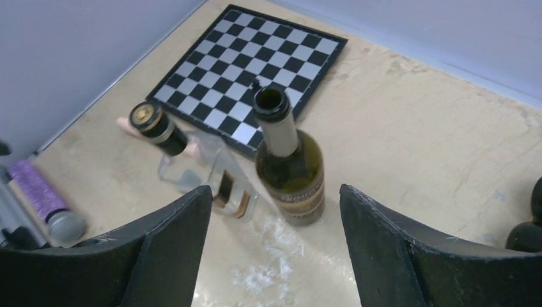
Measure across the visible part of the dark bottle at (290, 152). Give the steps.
True span: about 6.6 cm
Endpoints: (256, 154), (320, 152)
Apparent span = sqrt((320 - 256)^2 + (154 - 152)^2) = 64 px
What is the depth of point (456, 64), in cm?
52.9
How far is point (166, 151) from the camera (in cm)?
26.4
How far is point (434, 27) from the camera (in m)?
0.51
